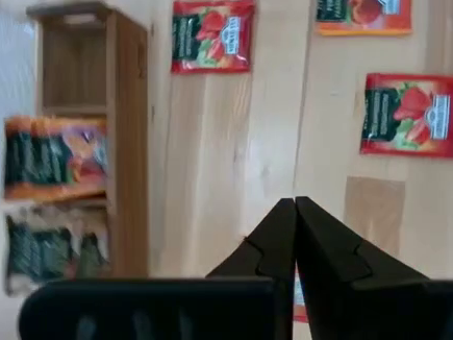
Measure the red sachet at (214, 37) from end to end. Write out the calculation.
True size: about 6.3 cm
Edge pixels: (214, 1), (214, 72)
Apparent size = 72 - 1 = 71 px
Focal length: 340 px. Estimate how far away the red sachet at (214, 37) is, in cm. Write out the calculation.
Depth = focal length * true size / apparent size = 340 * 6.3 / 71 = 30.2 cm
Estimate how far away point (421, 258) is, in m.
0.264
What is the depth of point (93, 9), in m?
0.260
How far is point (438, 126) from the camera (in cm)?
25.9
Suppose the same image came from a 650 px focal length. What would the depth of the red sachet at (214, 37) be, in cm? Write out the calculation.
Depth = focal length * true size / apparent size = 650 * 6.3 / 71 = 57.7 cm
